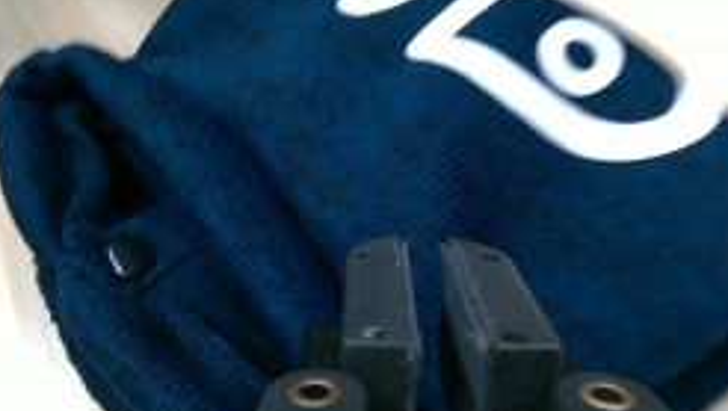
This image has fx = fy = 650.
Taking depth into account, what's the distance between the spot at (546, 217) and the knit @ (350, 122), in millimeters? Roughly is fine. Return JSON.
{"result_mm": 46}
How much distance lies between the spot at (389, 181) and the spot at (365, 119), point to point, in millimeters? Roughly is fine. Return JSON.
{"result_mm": 16}
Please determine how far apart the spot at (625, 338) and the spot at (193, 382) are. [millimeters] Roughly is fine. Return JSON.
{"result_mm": 78}
